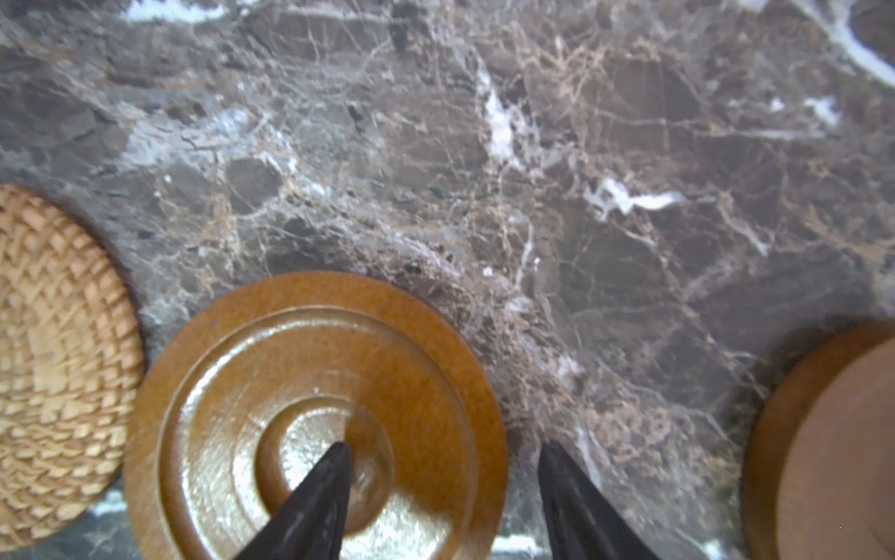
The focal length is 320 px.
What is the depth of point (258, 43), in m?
0.10
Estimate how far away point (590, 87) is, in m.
0.10
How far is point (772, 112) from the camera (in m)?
0.10
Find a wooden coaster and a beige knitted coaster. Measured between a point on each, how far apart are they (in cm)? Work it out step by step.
Wooden coaster: at (318, 358), depth ≈ 9.0 cm
Beige knitted coaster: at (79, 421), depth ≈ 9.2 cm
Offset in the image plane ≈ 7.4 cm
Depth offset = 9.2 − 9.0 = 0.2 cm
Total distance = √(offset in the image plane² + depth offset²) = √(7.4² + 0.2²) = 7.4 cm
